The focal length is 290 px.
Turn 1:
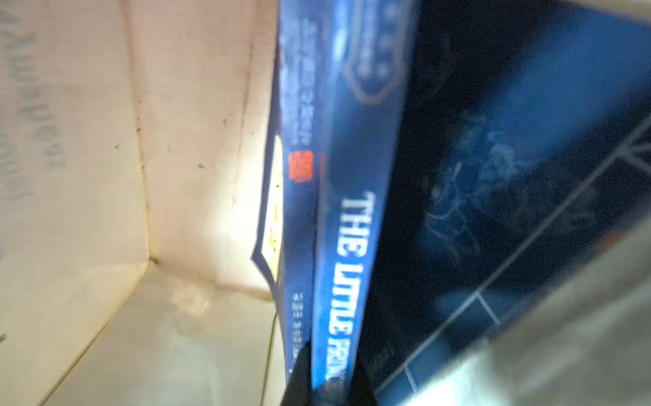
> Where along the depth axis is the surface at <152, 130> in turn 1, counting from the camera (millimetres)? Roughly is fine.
181 millimetres
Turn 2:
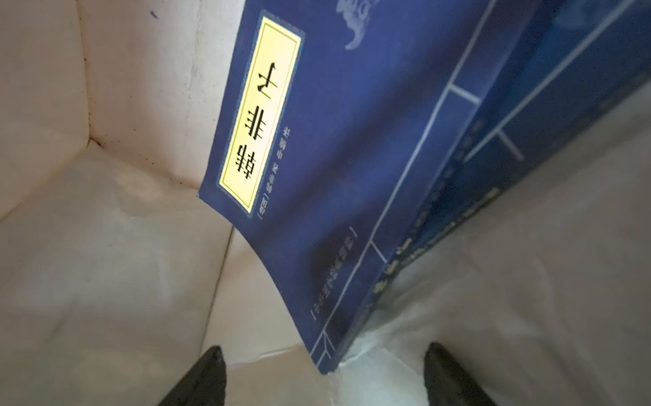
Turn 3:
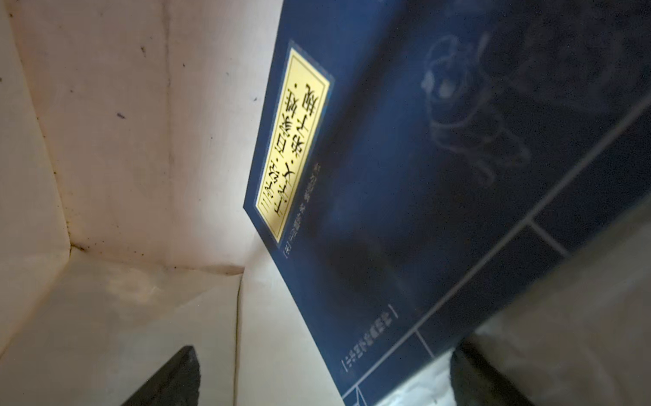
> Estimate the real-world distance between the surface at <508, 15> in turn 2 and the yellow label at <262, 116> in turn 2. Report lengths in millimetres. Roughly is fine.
93 millimetres
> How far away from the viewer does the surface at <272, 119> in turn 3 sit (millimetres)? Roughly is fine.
128 millimetres
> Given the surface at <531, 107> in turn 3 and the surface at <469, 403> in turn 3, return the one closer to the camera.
the surface at <531, 107> in turn 3
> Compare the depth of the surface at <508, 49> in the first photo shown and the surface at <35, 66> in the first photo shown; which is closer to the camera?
the surface at <508, 49> in the first photo shown
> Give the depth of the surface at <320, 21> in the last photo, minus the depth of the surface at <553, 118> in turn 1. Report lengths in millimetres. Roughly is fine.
29 millimetres
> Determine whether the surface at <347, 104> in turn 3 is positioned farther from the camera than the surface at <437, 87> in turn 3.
yep
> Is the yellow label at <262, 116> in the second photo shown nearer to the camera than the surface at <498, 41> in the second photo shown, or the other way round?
the surface at <498, 41> in the second photo shown
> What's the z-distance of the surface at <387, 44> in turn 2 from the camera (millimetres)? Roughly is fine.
81 millimetres
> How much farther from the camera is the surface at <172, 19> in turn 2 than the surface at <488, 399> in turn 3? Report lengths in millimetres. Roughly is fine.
77 millimetres
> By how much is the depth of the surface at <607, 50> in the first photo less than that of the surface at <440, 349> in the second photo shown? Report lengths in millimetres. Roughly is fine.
33 millimetres
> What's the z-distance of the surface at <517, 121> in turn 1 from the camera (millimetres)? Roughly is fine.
74 millimetres
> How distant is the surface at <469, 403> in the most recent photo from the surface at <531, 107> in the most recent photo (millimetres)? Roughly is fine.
78 millimetres
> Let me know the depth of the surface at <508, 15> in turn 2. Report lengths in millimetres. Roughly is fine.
61 millimetres
